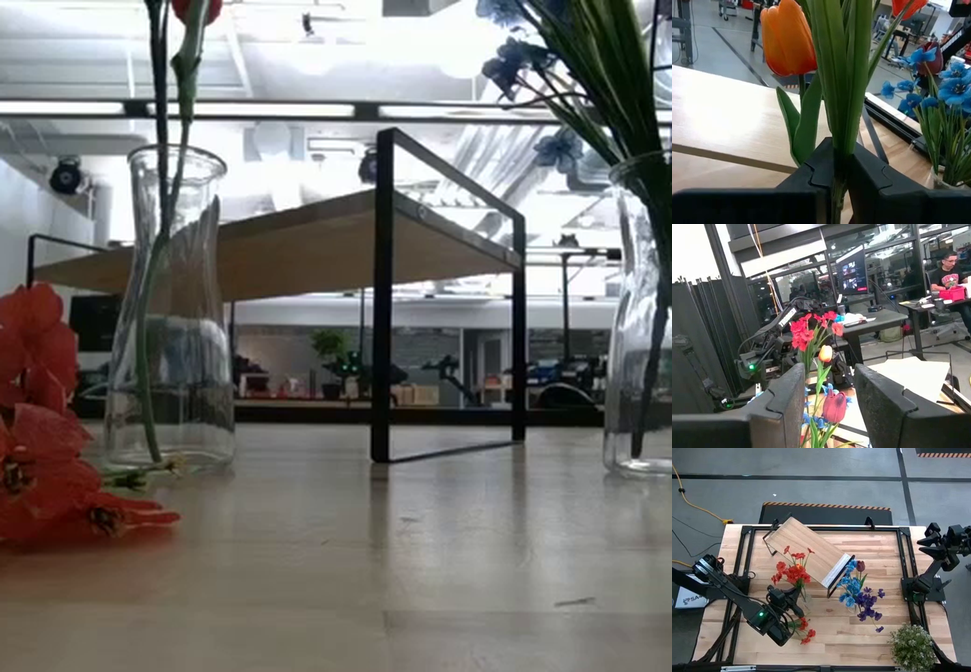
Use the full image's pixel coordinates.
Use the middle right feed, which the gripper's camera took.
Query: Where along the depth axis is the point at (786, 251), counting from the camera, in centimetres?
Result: 345.6 centimetres
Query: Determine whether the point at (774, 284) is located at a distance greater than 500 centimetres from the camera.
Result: no
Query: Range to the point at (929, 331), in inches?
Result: 137.0 inches
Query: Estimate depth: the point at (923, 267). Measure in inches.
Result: 137.6 inches
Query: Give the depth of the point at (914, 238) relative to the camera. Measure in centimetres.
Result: 352.2 centimetres
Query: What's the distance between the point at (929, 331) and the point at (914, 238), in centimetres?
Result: 162.6 centimetres
